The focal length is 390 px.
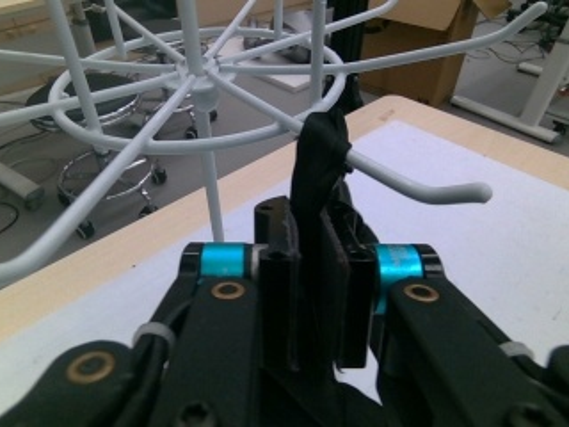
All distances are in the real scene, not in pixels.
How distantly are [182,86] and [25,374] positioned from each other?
244 millimetres

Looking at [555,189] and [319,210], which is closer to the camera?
[319,210]

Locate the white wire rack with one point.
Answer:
(198,88)

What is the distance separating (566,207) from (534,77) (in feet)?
8.018

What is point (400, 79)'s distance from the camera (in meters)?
2.024

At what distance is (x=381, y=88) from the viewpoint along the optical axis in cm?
211.7

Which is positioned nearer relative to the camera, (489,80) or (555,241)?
(555,241)

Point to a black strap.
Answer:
(319, 168)

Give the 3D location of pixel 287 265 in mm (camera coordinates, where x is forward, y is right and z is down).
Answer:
(81, 0, 11)

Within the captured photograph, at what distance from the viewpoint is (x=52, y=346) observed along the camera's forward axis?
0.876 ft

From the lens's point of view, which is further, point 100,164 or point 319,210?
point 100,164

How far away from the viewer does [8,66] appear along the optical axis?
1.375m

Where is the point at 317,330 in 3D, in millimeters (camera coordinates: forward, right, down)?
(93, 8, 28)

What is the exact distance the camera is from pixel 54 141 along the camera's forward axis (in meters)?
1.634

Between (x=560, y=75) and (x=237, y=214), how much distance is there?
6.063ft

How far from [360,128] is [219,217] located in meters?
0.413

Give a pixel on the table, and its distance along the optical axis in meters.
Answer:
[509, 232], 0.376 meters

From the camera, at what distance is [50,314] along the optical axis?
28.6 cm

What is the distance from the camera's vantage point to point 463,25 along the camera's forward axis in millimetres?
1718

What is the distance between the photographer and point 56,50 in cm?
149.4
